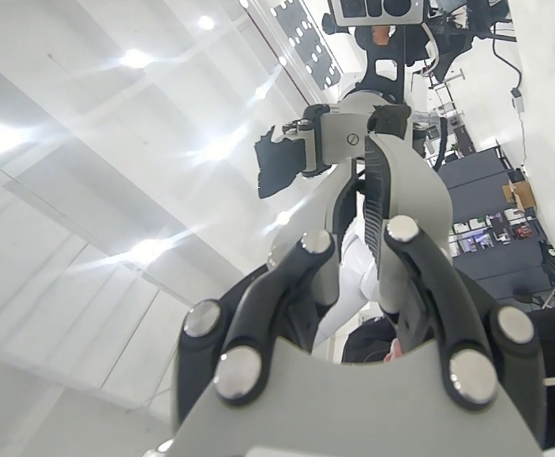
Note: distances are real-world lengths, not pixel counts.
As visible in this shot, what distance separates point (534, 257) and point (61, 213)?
6474 mm

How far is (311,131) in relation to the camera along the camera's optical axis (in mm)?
207

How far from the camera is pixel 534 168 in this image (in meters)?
2.915

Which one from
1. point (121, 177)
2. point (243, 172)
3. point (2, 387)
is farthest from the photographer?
point (243, 172)

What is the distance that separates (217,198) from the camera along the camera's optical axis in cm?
614.5

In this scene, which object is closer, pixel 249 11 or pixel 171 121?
pixel 171 121

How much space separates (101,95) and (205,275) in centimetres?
337.1

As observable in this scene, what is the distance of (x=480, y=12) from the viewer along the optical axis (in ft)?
4.893

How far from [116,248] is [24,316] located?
3.931 ft

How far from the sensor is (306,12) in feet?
19.934

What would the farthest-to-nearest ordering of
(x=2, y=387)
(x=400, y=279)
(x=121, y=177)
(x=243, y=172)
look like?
(x=243, y=172), (x=121, y=177), (x=2, y=387), (x=400, y=279)

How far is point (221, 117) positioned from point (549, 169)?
5309mm

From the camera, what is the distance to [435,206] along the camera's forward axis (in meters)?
0.092

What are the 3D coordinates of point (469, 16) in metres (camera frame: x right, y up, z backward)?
(1.206, 1.343, -1.503)

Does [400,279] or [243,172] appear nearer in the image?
[400,279]

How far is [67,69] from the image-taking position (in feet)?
16.093

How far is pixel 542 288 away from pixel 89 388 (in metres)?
6.021

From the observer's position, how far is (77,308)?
5.191 meters

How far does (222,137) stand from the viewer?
5.984 m

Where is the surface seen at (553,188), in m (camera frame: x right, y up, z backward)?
(2.800, 0.349, -2.555)

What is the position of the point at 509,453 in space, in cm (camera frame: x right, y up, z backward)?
(3.8, -3.6, -5.2)

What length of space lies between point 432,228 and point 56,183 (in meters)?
5.910

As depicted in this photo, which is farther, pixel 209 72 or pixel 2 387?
pixel 209 72
